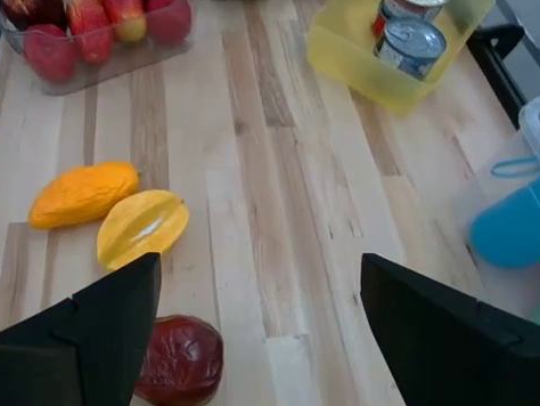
Question: From the tips of the fingers, how far is it to the red fruit located at (179,357)? Report lengths in inches. Reply in plain English.
Answer: 8.5 inches away.

